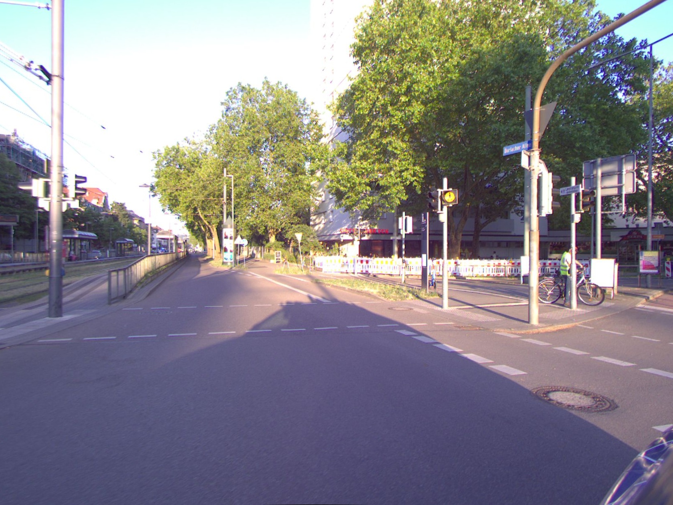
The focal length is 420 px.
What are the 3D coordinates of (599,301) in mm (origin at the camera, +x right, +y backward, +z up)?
(7736, -12756, -1375)

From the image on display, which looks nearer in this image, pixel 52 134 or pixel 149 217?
pixel 52 134

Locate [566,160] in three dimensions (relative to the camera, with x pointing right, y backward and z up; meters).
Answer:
(11.94, -22.27, 4.63)

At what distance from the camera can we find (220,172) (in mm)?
56797

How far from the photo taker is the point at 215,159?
5047 centimetres

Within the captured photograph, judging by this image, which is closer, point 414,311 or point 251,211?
point 414,311

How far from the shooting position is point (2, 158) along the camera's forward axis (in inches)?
1982

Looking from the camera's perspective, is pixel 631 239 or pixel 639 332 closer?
pixel 639 332

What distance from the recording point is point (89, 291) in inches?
553

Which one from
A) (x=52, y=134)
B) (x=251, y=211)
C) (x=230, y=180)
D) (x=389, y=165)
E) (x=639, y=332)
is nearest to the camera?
(x=639, y=332)

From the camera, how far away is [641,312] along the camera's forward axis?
1120cm

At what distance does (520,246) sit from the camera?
167 feet

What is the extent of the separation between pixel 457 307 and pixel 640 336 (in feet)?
13.8

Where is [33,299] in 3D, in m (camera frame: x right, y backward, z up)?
(-9.16, -12.17, -1.36)

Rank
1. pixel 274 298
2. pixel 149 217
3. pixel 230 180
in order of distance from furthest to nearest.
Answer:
1. pixel 230 180
2. pixel 149 217
3. pixel 274 298

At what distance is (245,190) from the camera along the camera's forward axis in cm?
4655

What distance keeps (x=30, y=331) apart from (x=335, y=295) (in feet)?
30.0

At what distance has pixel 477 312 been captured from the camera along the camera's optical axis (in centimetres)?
1075

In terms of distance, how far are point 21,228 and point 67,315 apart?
57.3 m

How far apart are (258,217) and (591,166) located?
3881 centimetres

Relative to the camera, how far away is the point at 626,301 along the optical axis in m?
12.9

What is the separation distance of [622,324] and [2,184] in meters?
63.0

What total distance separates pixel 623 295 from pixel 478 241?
29305 millimetres
